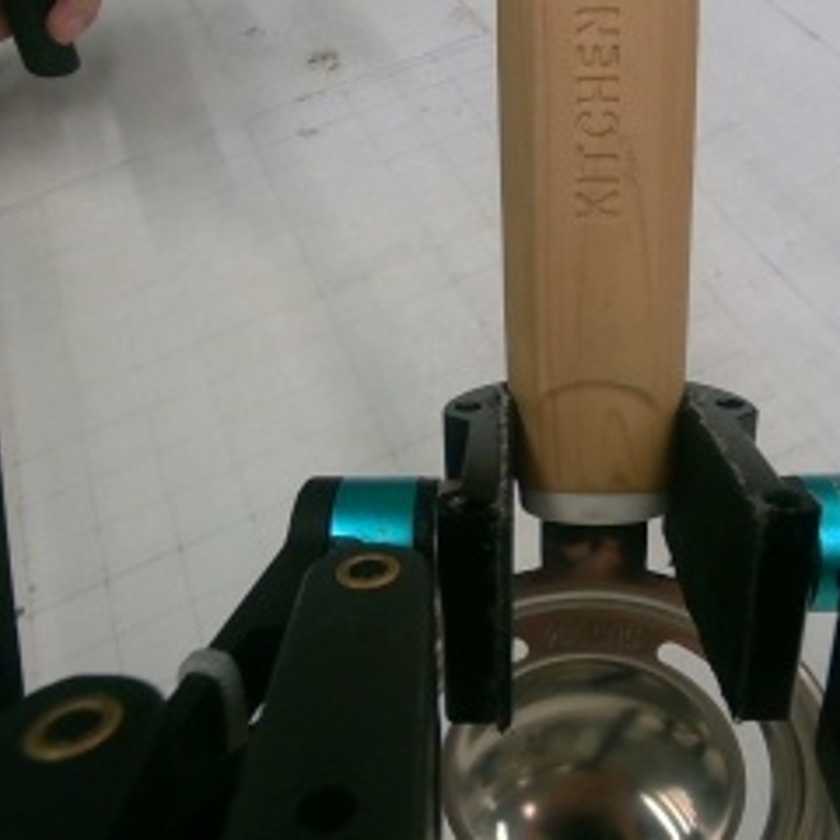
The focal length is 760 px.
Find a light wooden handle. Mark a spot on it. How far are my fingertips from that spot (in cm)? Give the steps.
Where the fingertips would meet: at (574, 463), depth ≈ 11.2 cm
Light wooden handle: at (593, 54), depth ≈ 9.1 cm
Forward = object depth - fingertip depth = 9.1 - 11.2 = -2.1 cm
Right of the fingertips ≈ 0.1 cm
Down from the fingertips ≈ -5.0 cm
Total distance = √(forward² + right² + down²) = √((-2.1)² + 0.1² + (-5.0)²) = 5.4 cm
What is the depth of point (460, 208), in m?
0.309
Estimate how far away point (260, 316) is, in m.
0.286
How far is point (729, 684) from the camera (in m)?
0.078
